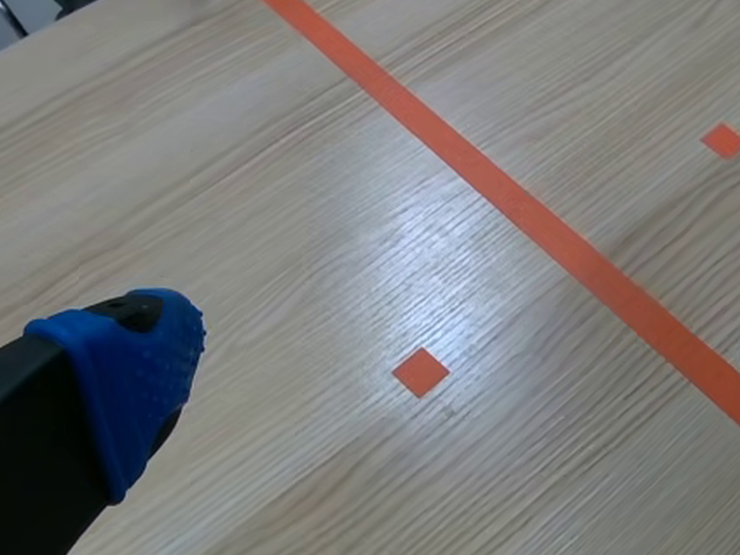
Q1. If I'm looking through this camera, how far away is the point at column 449, row 517?
A1. 29.1 cm

Q2. Assess if the point at column 82, row 507 is at a larger distance from the camera than the point at column 346, row 163.
A2. Nope

Q3. Which one is closer to the lens, the point at column 42, row 487 or the point at column 37, row 89, in this image?
A3. The point at column 42, row 487

